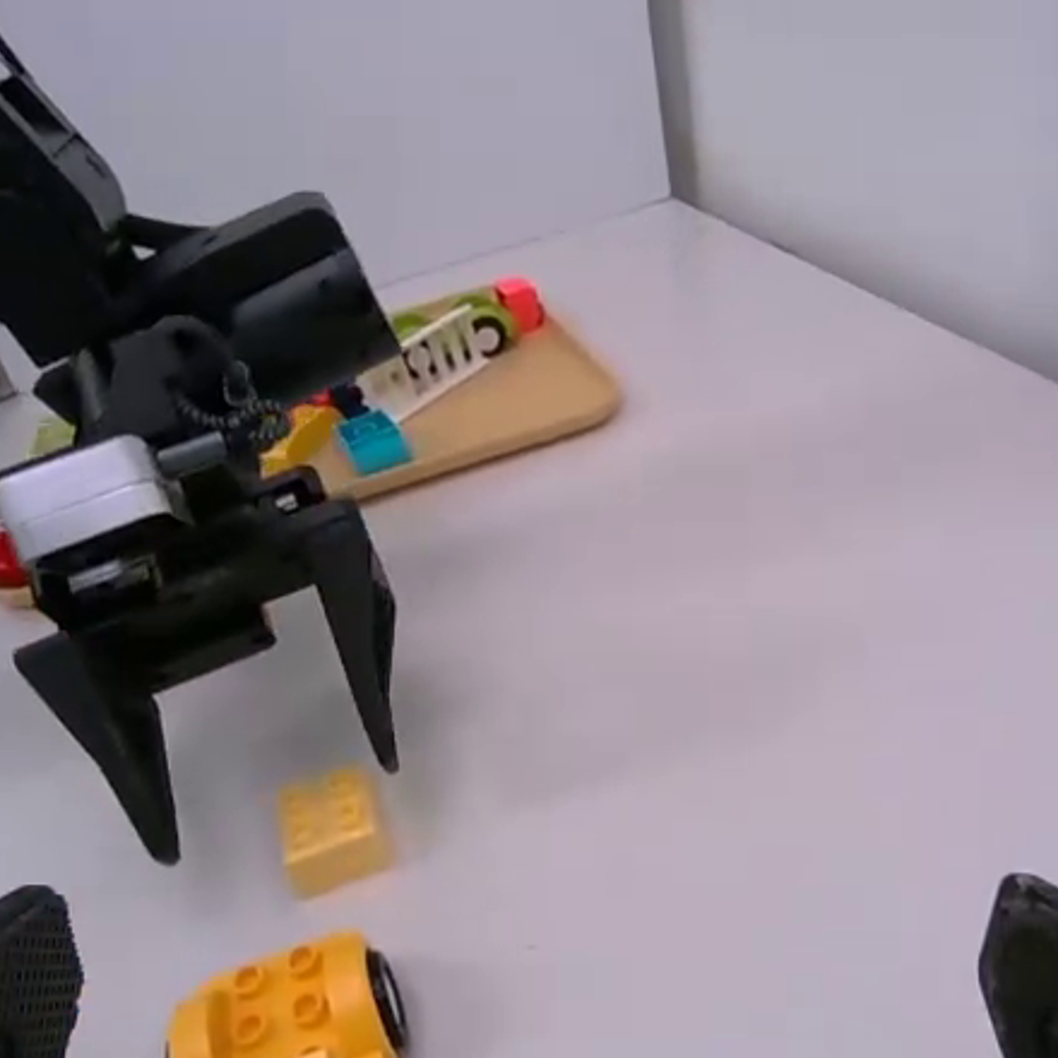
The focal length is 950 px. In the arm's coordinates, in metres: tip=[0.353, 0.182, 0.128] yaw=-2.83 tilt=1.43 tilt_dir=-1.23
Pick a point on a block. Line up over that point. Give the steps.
Block: at (328, 816)
Spot straight below the gripper: below the image
Offset right in the image ≈ -0.096 m
Offset up in the image ≈ 0.161 m
Image right, in the arm's axes = (cos(yaw), sin(yaw)) = (cos(-2.83), sin(-2.83)) = (-0.952, -0.307)
Image up, in the arm's axes = (-sin(yaw), cos(yaw)) = (0.307, -0.952)
Move = offset right × image right + offset up × image up = -0.096 × (-0.952, -0.307) + 0.161 × (0.307, -0.952) = (0.141, -0.124) m
Target = tip + move = (0.353, 0.182) + (0.141, -0.124) = (0.494, 0.058) m
Distance to move = √(0.141² + (-0.124)²) = 0.188 m
Lined up already (within 0.02 m)? 0.188 ≥ 0.02, so no
